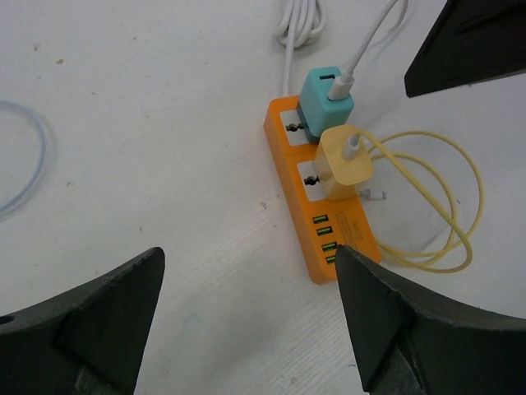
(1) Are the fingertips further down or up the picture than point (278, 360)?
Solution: up
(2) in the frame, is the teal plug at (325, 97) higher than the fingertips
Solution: yes
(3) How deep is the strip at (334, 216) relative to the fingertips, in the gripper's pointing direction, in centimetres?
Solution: 7.3 cm
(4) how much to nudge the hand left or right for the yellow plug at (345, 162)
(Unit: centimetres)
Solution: 6.0 cm to the right
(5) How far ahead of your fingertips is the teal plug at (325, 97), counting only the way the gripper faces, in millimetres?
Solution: 125 mm
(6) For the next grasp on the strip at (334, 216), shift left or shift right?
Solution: right
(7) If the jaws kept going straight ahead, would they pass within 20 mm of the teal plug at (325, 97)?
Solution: no
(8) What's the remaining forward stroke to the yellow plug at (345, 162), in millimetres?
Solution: 80 mm
